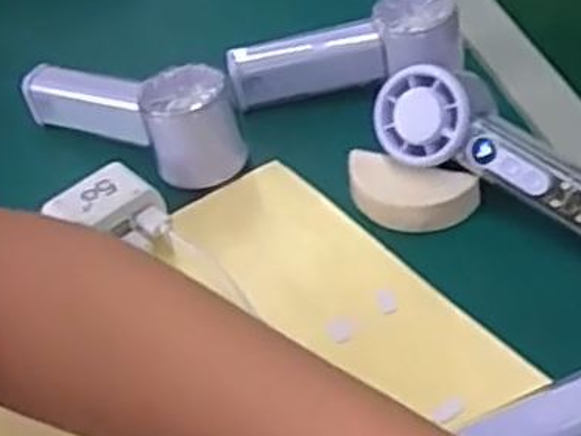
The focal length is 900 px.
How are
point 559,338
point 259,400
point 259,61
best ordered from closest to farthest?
point 259,400 < point 559,338 < point 259,61

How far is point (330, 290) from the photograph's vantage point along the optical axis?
49.4cm

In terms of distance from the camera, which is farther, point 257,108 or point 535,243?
point 257,108

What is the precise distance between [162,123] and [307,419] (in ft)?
0.919

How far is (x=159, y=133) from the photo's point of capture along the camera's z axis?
1.782ft

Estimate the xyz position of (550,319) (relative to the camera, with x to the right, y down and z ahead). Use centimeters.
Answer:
(14.7, 5.7, 50.3)

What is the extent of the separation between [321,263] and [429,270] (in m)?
0.067

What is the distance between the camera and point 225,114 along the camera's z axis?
1.808 ft

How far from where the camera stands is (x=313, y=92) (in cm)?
61.4

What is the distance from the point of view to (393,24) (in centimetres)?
59.0

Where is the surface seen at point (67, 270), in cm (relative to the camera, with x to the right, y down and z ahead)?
(-8.1, 1.9, 33.1)

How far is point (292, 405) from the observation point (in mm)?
301

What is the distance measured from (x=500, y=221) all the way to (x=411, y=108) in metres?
0.084

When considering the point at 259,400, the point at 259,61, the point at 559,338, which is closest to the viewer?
the point at 259,400

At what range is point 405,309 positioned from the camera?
483 mm

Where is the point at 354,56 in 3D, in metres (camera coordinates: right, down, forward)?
(0.042, -0.106, 0.597)

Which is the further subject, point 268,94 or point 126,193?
point 268,94

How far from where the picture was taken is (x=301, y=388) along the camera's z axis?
1.003 feet

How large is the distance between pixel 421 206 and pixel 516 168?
0.057 meters

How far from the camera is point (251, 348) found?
1.045 feet

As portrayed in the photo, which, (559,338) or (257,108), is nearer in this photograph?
(559,338)

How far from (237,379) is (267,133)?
333 mm

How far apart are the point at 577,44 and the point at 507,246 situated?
1581mm
